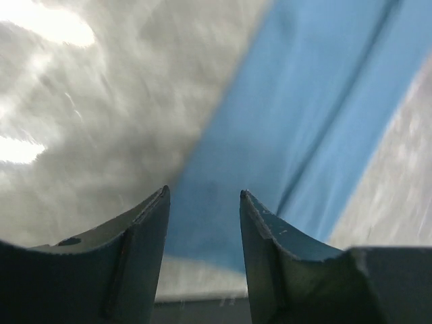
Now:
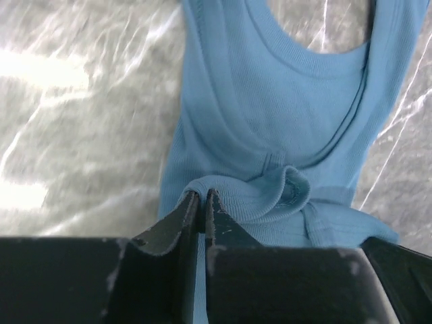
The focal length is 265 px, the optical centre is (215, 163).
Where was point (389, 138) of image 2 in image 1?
out of view
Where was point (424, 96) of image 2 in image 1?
out of view
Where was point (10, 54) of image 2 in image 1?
out of view
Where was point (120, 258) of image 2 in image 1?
on the gripper
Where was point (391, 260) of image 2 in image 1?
out of view
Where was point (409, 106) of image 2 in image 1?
out of view
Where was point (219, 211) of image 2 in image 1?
on the gripper
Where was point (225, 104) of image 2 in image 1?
out of view
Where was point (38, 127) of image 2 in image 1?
out of view
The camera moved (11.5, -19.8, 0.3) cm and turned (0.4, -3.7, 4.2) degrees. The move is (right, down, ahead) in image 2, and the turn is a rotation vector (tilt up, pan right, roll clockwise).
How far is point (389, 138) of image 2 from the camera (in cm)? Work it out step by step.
Match in image 1: out of view, so can't triangulate
Depth ≈ 27.5 cm
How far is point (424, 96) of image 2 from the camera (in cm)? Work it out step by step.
Match in image 1: out of view, so can't triangulate
Depth ≈ 28.3 cm
